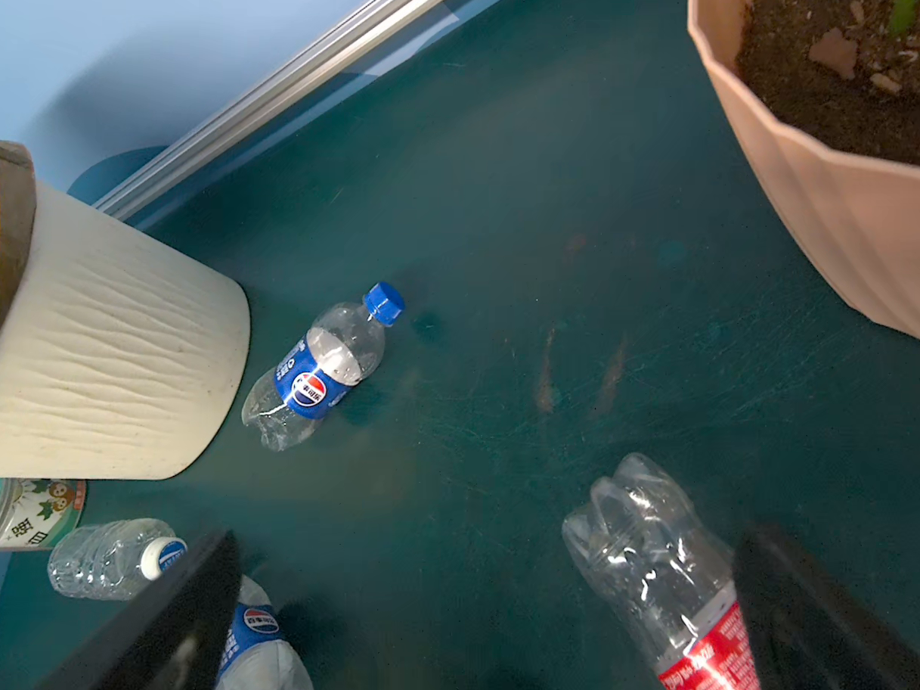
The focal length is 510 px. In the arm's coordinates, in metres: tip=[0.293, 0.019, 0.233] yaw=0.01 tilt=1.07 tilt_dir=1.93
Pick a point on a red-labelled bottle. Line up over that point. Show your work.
Red-labelled bottle: pixel (673, 601)
Spot straight below the gripper: (683, 574)
Error right in the picture ≈ -0.005 m
Error up in the picture ≈ -0.010 m
Picture right, in the arm's axes = (cos(yaw), sin(yaw)) = (cos(0.01), sin(0.01)) = (1.000, 0.010)
Picture up, in the arm's axes = (-sin(yaw), cos(yaw)) = (-0.010, 1.000)
Move = error right × picture right + error up × picture up = -0.005 × (1.000, 0.010) + (-0.010) × (-0.010, 1.000) = (-0.005, -0.010) m
New position = tip + move = (0.293, 0.019) + (-0.005, -0.010) = (0.288, 0.009) m
Distance to move = √((-0.005)² + (-0.010)²) = 0.011 m
Already lined up (within 0.02 m)? 0.011 < 0.02, so yes
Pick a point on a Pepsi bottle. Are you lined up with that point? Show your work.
Pepsi bottle: pixel (323, 368)
Spot straight below the gripper: (683, 574)
Error right in the picture ≈ -0.243 m
Error up in the picture ≈ 0.129 m
Picture right, in the arm's axes = (cos(yaw), sin(yaw)) = (cos(0.01), sin(0.01)) = (1.000, 0.010)
Picture up, in the arm's axes = (-sin(yaw), cos(yaw)) = (-0.010, 1.000)
Move = error right × picture right + error up × picture up = -0.243 × (1.000, 0.010) + 0.129 × (-0.010, 1.000) = (-0.244, 0.127) m
New position = tip + move = (0.293, 0.019) + (-0.244, 0.127) = (0.049, 0.146) m
Distance to move = √((-0.244)² + 0.127²) = 0.275 m
Lined up (within 0.02 m)? 0.275 ≥ 0.02, so no
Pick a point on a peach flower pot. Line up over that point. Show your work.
Peach flower pot: pixel (917, 255)
Spot straight below the gripper: (683, 574)
Error right in the picture ≈ 0.097 m
Error up in the picture ≈ 0.077 m
Picture right, in the arm's axes = (cos(yaw), sin(yaw)) = (cos(0.01), sin(0.01)) = (1.000, 0.010)
Picture up, in the arm's axes = (-sin(yaw), cos(yaw)) = (-0.010, 1.000)
Move = error right × picture right + error up × picture up = 0.097 × (1.000, 0.010) + 0.077 × (-0.010, 1.000) = (0.096, 0.078) m
New position = tip + move = (0.293, 0.019) + (0.096, 0.078) = (0.389, 0.097) m
Distance to move = √(0.096² + 0.078²) = 0.124 m
Already lined up (within 0.02 m)? 0.124 ≥ 0.02, so no
